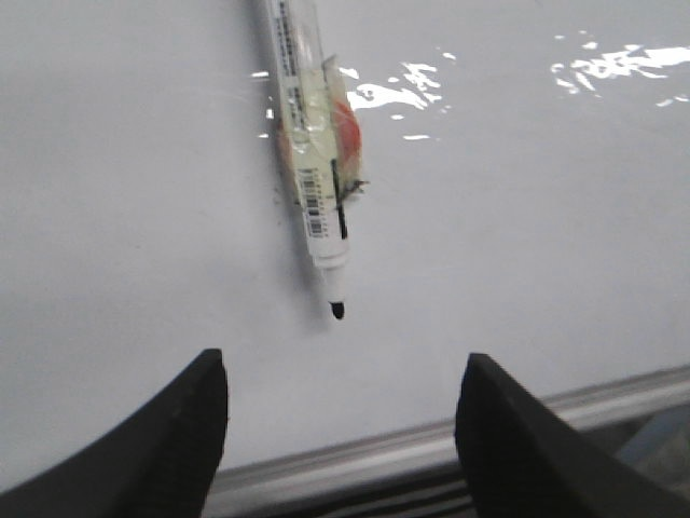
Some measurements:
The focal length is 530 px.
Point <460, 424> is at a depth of 11.1 cm.
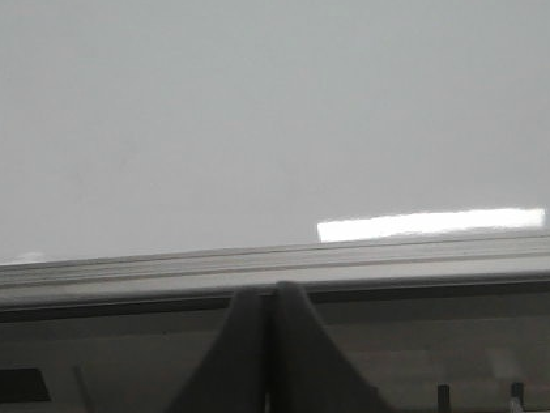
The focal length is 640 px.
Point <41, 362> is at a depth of 37.6 cm.
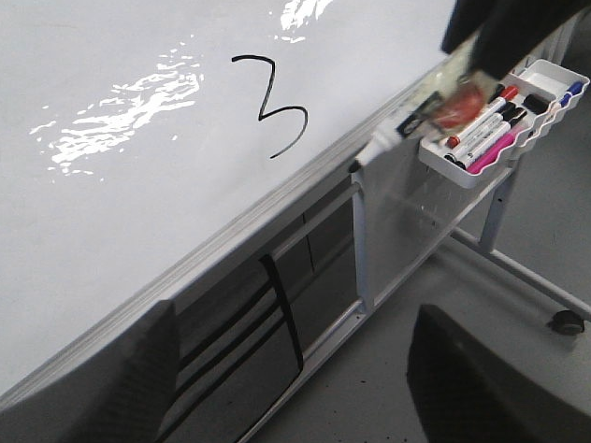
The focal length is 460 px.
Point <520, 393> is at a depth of 7.6 cm.
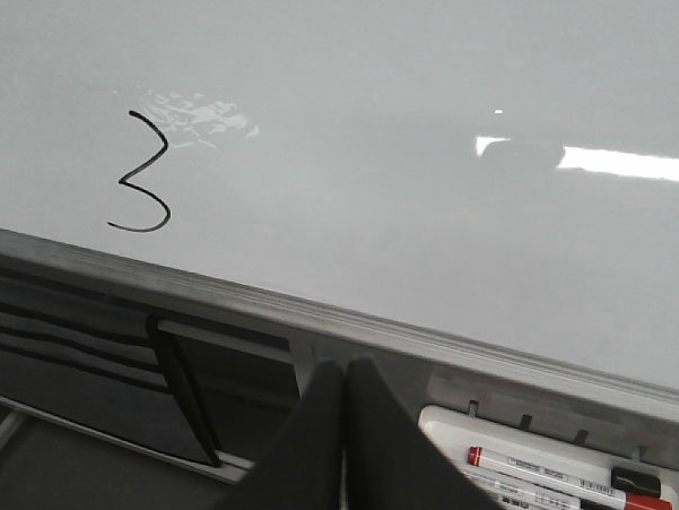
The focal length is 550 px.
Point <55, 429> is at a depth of 122.2 cm.
